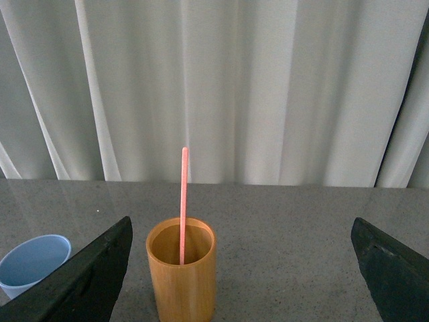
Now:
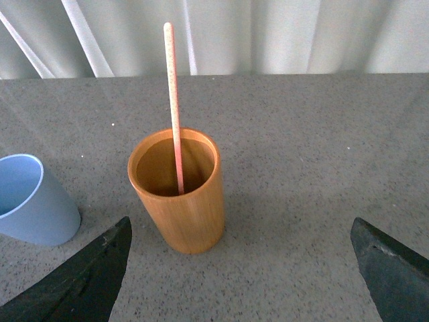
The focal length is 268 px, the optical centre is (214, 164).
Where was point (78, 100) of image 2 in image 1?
[89, 199]
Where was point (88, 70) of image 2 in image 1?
[99, 175]
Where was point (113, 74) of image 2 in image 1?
[121, 179]
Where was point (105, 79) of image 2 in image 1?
[113, 182]
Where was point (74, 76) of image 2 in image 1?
[87, 179]
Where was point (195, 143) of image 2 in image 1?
[196, 229]
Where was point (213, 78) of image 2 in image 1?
[204, 186]
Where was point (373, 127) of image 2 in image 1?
[333, 226]
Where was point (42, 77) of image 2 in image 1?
[59, 178]
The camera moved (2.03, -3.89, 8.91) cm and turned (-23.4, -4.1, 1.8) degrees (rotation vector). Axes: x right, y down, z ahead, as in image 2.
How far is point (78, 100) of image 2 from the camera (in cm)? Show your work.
In image 1: (89, 199)
Lens distortion: small
Corrected for the turn = (89, 199) rotated by (23.4, 4.1, -1.8) degrees = (108, 92)
Shift in x = 108 - 78 = 30 px
Pixels from centre = 108 - 214 = -106 px
Depth = (focal length * move right - pixels from centre * move ahead) / shift = (268 * 2.03 - (-106) * 8.91) / 30 = (544.04 - (-944.46)) / 30 = 1488.5 / 30 = 49.6 cm
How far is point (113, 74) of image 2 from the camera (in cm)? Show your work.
In image 1: (121, 179)
Lens distortion: small
Corrected for the turn = (121, 179) rotated by (23.4, 4.1, -1.8) degrees = (136, 69)
Shift in x = 136 - 113 = 23 px
Pixels from centre = 136 - 214 = -78 px
Depth = (focal length * move right - pixels from centre * move ahead) / shift = (268 * 2.03 - (-78) * 8.91) / 23 = (544.04 - (-694.98)) / 23 = 1239.02 / 23 = 53.9 cm
